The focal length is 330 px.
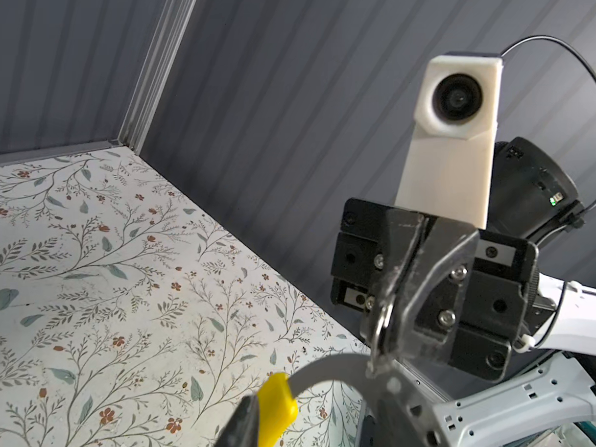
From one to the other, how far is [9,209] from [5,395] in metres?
0.27

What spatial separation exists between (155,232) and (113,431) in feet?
1.08

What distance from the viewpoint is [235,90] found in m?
0.71

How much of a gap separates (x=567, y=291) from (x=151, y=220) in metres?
0.64

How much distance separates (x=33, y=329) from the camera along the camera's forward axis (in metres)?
0.41

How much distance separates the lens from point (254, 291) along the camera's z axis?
2.169ft

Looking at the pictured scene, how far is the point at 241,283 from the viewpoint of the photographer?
2.157ft

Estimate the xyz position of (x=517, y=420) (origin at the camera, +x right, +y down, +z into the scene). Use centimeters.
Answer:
(26.0, 21.8, 37.5)

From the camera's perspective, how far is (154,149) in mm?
825

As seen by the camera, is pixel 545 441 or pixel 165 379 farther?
pixel 545 441

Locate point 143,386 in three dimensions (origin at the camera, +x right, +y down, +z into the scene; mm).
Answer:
(-194, 192, 428)

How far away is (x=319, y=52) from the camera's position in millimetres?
628

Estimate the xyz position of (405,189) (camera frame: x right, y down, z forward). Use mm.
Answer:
(61, -18, 181)

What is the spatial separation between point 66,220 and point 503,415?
26.38 inches

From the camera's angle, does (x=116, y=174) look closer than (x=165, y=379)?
No

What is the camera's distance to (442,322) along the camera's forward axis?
0.15 m

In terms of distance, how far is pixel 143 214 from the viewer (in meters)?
0.64

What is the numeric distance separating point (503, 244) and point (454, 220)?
34 mm

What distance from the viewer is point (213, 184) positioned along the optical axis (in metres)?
0.80

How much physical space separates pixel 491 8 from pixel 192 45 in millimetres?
571

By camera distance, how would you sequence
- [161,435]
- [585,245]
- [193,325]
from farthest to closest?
1. [585,245]
2. [193,325]
3. [161,435]

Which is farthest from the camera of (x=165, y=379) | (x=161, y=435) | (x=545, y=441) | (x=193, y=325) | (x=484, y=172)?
(x=545, y=441)

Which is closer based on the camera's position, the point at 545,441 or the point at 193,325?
the point at 193,325
